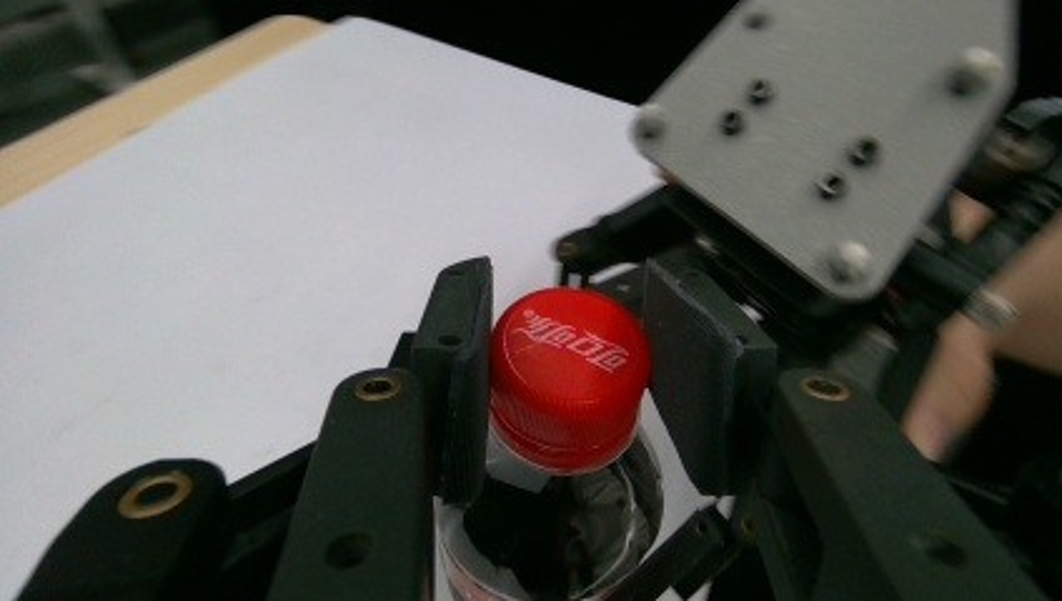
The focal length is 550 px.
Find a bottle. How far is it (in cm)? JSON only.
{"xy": [552, 537], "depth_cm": 13.0}
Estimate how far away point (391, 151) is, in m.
0.434
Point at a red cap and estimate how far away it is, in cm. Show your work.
Pixel: (569, 346)
Edge pixels: (569, 289), (569, 469)
Span in the image = 469 − 289 = 180 px
True span ≈ 3.8 cm
Depth = focal length × true span ÷ span in the image = 550 × 3.8 ÷ 180 = 11.6 cm
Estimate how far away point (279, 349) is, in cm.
31.2
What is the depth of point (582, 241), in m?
0.182
